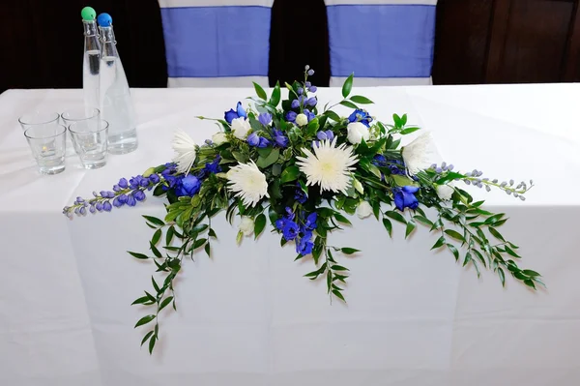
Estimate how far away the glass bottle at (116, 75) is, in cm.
113.1
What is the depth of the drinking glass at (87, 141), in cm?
107.2
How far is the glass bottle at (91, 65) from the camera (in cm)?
113.1
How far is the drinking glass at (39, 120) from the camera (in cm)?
117.2
